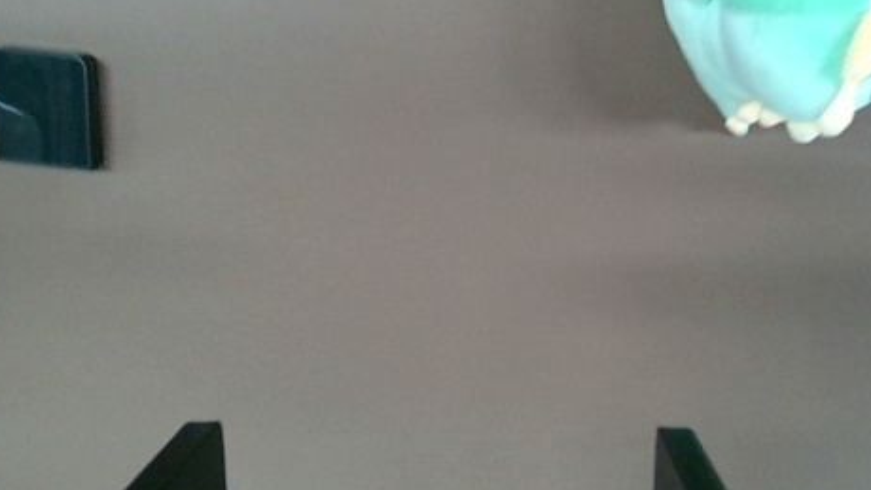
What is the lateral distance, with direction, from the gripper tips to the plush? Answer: Right 15.2 cm
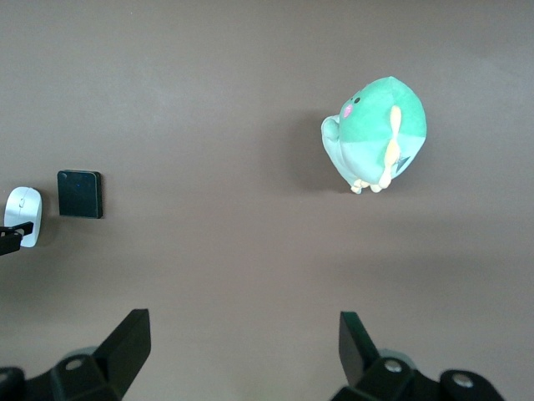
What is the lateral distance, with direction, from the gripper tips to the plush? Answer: Right 13.6 cm
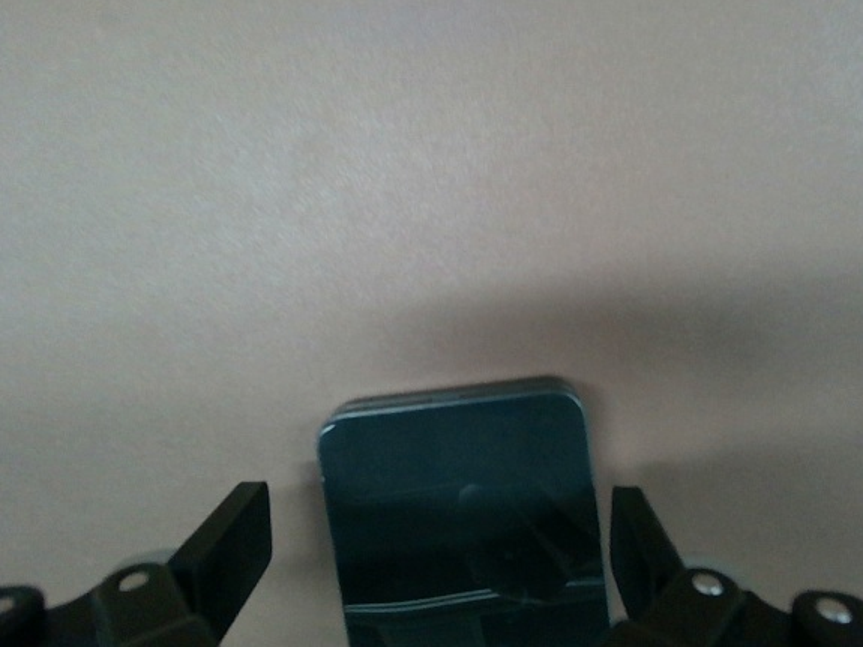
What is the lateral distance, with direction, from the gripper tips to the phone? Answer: Right 0.4 cm
